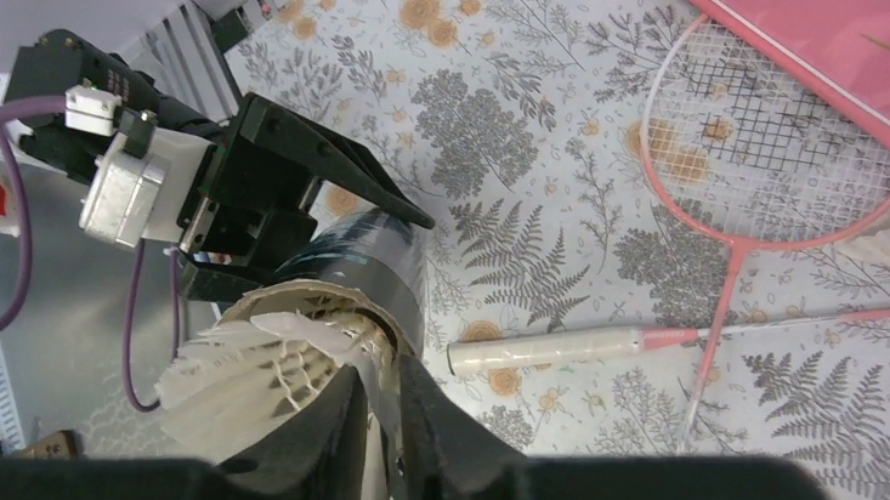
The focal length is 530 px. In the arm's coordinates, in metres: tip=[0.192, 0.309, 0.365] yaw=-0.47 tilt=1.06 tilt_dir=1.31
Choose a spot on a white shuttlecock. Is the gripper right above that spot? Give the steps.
White shuttlecock: at (255, 364)
Where the gripper would land: (387, 362)
Error right in the image ≈ -0.034 m
Error up in the image ≈ -0.001 m
Image right, in the arm's axes = (cos(yaw), sin(yaw)) = (cos(-0.47), sin(-0.47)) = (0.892, -0.453)
Image up, in the arm's axes = (-sin(yaw), cos(yaw)) = (0.453, 0.892)
Move = error right × image right + error up × image up = -0.034 × (0.892, -0.453) + (-0.001) × (0.453, 0.892) = (-0.031, 0.015) m
Target = tip + move = (0.192, 0.309) + (-0.031, 0.015) = (0.161, 0.324) m
Distance to move = √((-0.031)² + 0.015²) = 0.034 m
Lined up (within 0.02 m)? 0.034 ≥ 0.02, so no
